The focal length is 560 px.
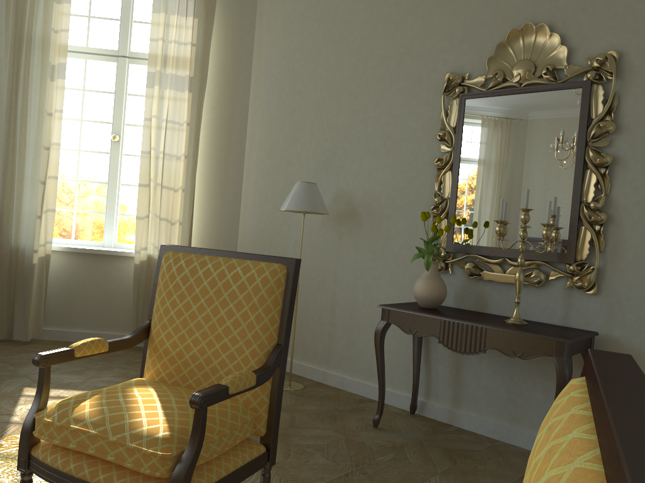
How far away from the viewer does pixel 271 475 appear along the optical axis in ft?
8.85

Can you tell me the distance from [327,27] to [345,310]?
2.30m

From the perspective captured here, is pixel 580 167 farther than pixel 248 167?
No

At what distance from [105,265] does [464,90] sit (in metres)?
3.46

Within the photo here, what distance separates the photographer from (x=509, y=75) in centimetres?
349

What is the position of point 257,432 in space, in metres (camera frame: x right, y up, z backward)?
(-0.24, -0.70, -2.06)

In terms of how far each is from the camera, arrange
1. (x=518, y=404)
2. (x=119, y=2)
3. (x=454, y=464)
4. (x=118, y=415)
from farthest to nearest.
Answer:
(x=119, y=2) > (x=518, y=404) > (x=454, y=464) > (x=118, y=415)

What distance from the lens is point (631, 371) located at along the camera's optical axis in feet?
1.87

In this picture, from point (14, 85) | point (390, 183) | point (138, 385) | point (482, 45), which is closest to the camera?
point (138, 385)

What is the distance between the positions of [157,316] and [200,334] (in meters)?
0.23

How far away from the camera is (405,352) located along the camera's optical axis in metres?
3.94

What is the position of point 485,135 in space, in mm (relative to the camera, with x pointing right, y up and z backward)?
(1040, 675, -3554)

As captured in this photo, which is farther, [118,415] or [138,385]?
[138,385]

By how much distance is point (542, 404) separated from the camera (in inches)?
130

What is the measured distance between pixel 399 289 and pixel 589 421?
3539mm

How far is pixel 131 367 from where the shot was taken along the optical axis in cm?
439

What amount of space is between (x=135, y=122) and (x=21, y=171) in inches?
43.7

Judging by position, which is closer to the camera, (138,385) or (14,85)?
(138,385)

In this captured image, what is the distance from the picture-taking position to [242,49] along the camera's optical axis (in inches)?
202

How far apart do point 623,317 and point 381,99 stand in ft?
7.25

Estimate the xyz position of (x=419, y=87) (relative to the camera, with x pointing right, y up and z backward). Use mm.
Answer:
(684, 1094, -3951)

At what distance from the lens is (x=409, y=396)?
12.7ft

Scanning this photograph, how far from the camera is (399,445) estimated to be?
10.6 ft
